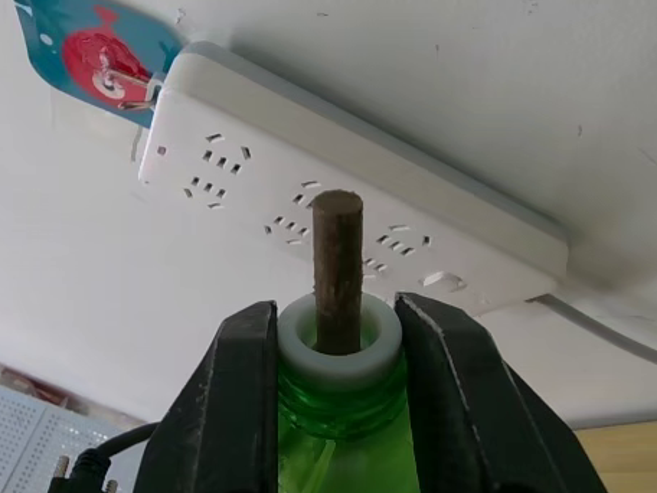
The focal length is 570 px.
In this photo, of the point at (x=597, y=289) and the point at (x=105, y=205), the one closer to the camera is the point at (x=597, y=289).
In this photo, of the point at (x=362, y=45) and the point at (x=653, y=359), the one closer to the camera is the point at (x=362, y=45).
In this photo, of the point at (x=470, y=428) and the point at (x=120, y=108), the one closer to the camera is the point at (x=470, y=428).
The camera depth at the point at (x=206, y=385) is 7.2 cm.
Measured point to point, the point at (x=362, y=45) and the point at (x=653, y=359) are 24.9 cm apart.
